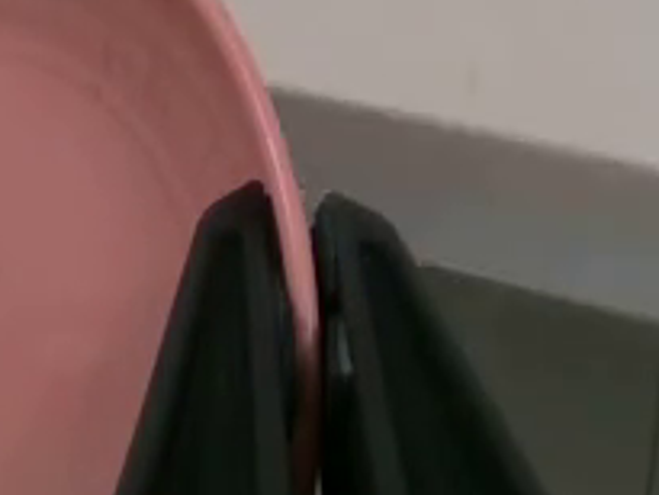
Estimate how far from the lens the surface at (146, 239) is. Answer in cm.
About 14 centimetres.
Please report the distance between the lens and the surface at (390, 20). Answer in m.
About 0.23 metres.
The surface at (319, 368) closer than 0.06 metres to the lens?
No.
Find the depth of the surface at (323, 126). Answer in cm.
About 21 centimetres.
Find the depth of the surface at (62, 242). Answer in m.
About 0.15 metres.
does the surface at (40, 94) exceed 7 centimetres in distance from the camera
Yes.
